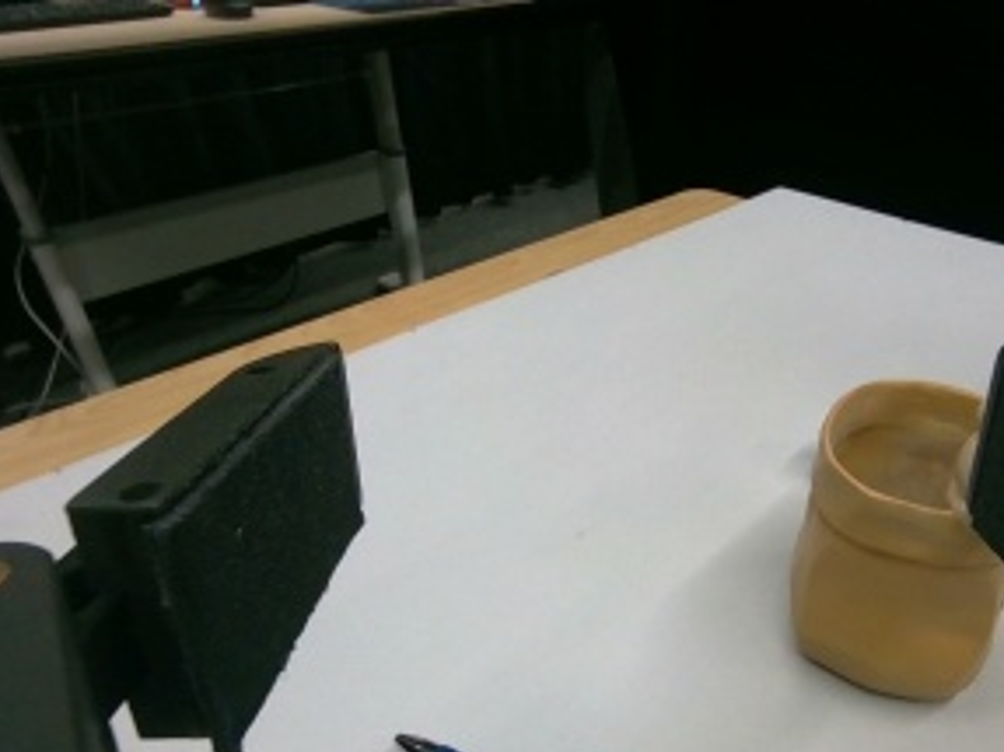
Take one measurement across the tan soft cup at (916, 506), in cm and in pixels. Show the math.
Physical size ~ 10.8 cm
Edges: (876, 691), (942, 387)
Size in the image = sqrt((942 - 876)**2 + (691 - 387)**2) = 311 px
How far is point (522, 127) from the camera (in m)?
2.510
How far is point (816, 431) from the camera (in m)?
0.383
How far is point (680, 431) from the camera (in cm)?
38.5
